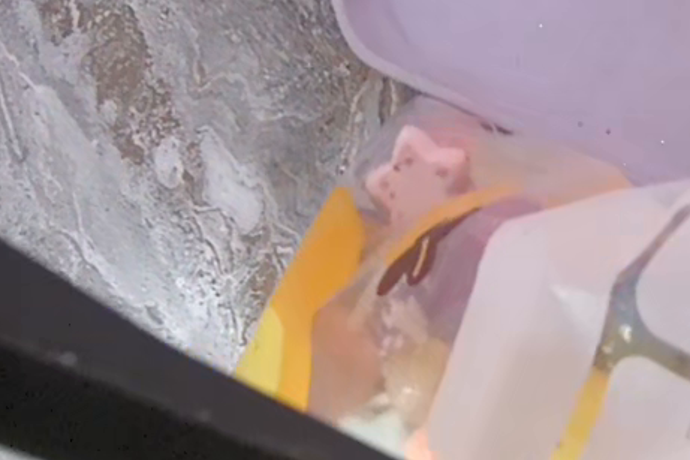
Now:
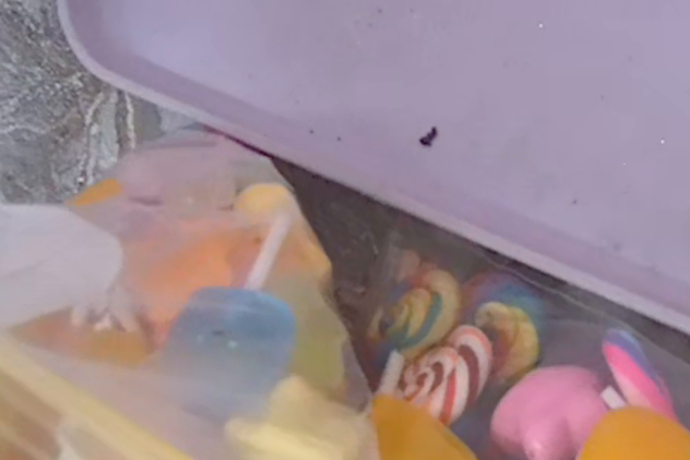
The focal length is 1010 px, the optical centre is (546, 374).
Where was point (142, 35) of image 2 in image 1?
[412, 18]
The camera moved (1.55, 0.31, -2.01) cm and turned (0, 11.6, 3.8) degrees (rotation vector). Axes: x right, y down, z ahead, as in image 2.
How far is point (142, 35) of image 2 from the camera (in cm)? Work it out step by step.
In image 1: (412, 18)
Lens distortion: small, but non-square pixels can throw off triangulation
Depth ≈ 27.5 cm
